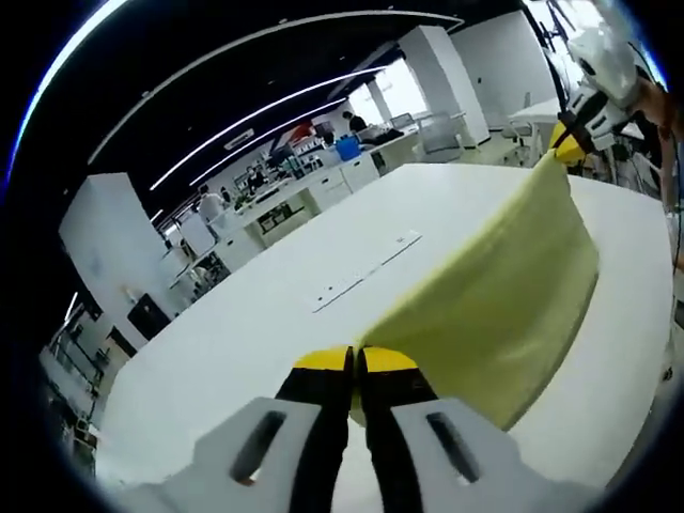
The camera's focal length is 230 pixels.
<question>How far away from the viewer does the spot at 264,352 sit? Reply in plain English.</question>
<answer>That's 0.41 m.</answer>
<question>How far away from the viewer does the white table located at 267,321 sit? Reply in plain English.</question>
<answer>Roughly 0.49 m.</answer>
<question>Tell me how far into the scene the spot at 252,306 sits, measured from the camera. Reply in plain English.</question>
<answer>About 0.59 m.</answer>
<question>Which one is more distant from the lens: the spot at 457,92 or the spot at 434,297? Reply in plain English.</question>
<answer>The spot at 457,92, it's more distant.</answer>
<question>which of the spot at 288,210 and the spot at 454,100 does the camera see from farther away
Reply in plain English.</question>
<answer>The spot at 288,210, it's more distant.</answer>
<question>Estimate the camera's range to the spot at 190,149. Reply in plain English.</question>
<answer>I'd say 3.55 m.</answer>
